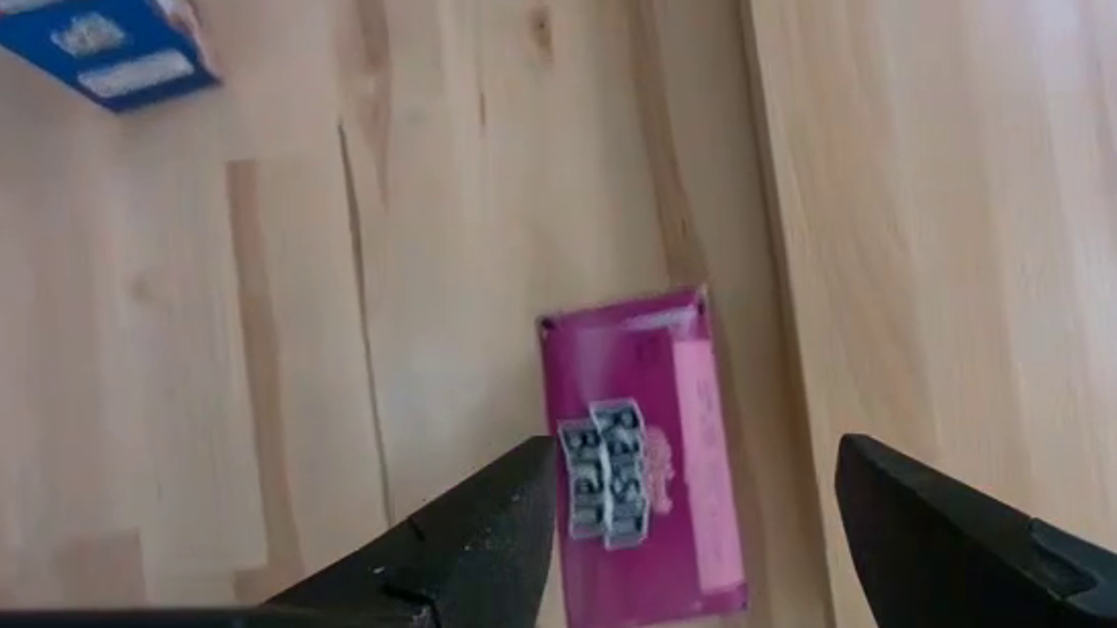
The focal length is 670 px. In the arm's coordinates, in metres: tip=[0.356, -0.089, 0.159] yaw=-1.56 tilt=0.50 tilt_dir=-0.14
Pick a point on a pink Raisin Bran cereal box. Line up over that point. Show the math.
Pink Raisin Bran cereal box: pixel (635, 406)
Spot straight below the gripper: (685, 467)
Gap right in the picture ≈ -0.012 m
Gap up in the picture ≈ 0.013 m
Picture right, in the arm's axes = (cos(yaw), sin(yaw)) = (cos(-1.56), sin(-1.56)) = (0.011, -1.000)
Picture up, in the arm's axes = (-sin(yaw), cos(yaw)) = (1.000, 0.011)
Move = gap right × picture right + gap up × picture up = -0.012 × (0.011, -1.000) + 0.013 × (1.000, 0.011) = (0.013, 0.012) m
New position = tip + move = (0.356, -0.089) + (0.013, 0.012) = (0.369, -0.077) m
Length of the move = √(0.013² + 0.012²) = 0.018 m
Lined up already (within 0.02 m)? 0.018 < 0.02, so yes
